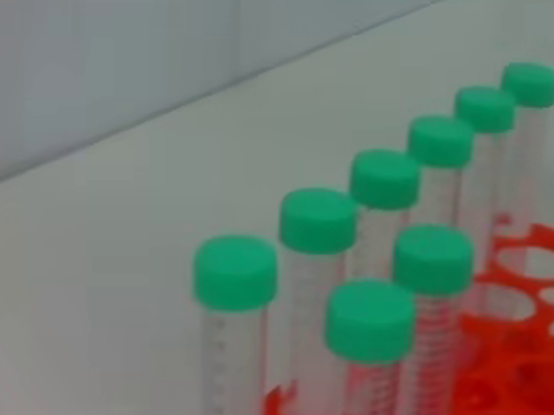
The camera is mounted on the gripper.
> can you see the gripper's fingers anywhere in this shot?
no, they're not visible
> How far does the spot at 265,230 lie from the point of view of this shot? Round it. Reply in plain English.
Around 0.55 m.
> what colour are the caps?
green
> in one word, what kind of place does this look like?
lab
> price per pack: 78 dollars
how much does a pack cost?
78 dollars
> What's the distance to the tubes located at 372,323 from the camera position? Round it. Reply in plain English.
Somewhere near 0.26 m.
